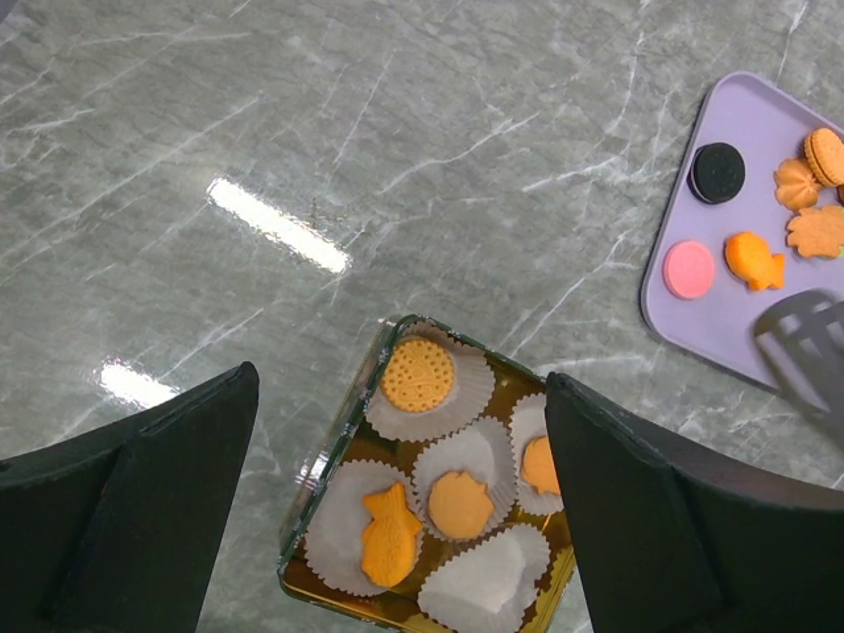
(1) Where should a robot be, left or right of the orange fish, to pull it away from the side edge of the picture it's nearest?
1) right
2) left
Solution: 2
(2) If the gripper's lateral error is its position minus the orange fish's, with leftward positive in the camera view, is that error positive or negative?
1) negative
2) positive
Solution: 2
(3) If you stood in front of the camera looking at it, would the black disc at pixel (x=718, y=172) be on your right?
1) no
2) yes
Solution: 1
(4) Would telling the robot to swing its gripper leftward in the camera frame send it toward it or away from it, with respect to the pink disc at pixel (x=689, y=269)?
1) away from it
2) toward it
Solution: 1
